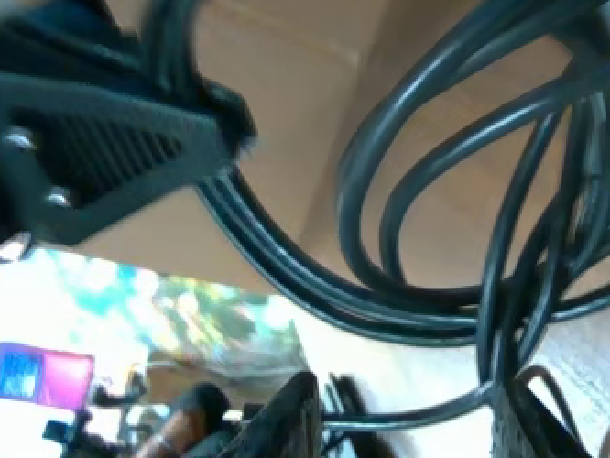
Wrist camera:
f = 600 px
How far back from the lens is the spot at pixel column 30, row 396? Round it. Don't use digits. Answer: two hundred ten centimetres
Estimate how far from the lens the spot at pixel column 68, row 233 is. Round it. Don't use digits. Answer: twenty-one centimetres
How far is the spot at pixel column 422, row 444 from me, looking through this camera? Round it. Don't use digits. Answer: forty-eight centimetres
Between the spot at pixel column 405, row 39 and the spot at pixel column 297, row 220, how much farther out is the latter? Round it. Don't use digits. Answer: twenty-two centimetres
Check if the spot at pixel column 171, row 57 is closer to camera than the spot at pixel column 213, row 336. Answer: yep
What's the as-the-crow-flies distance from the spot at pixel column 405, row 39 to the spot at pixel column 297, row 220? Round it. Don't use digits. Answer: thirty-five centimetres
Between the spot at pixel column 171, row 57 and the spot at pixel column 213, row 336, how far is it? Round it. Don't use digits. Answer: two hundred three centimetres
